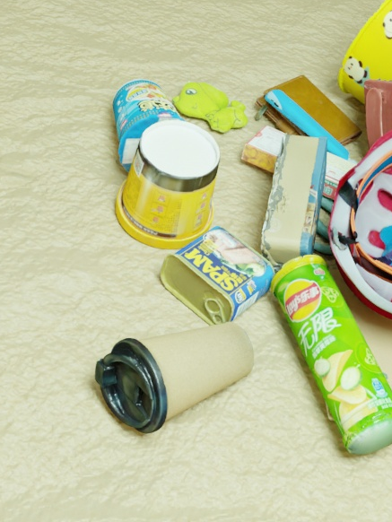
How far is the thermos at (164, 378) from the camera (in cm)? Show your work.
Edges: (108, 408), (241, 328)
Real span across the line of sight ≈ 15.5 cm
Apparent span = √((241 - 108)² + (408 - 328)²) = 155 px
Focal length ≈ 820 px
Depth = focal length × real span / apparent span = 820 × 15.5 / 155 = 82.0 cm
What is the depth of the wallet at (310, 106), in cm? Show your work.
Edges: (280, 83), (346, 144)
Real span across the line of sight ≈ 13.1 cm
Apparent span = √((346 - 280)² + (144 - 83)²) = 90 px
Depth = focal length × real span / apparent span = 820 × 13.1 / 90 = 119.4 cm
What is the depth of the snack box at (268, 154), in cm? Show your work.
Edges: (249, 140), (340, 179)
Real span across the line of sight ≈ 13.4 cm
Apparent span = √((340 - 249)² + (179 - 140)²) = 99 px
Depth = focal length × real span / apparent span = 820 × 13.4 / 99 = 111.0 cm
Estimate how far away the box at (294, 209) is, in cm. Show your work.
Edges: (301, 136), (279, 268)
Real span across the line of sight ≈ 16.3 cm
Apparent span = √((301 - 279)² + (268 - 136)²) = 134 px
Depth = focal length × real span / apparent span = 820 × 16.3 / 134 = 99.7 cm
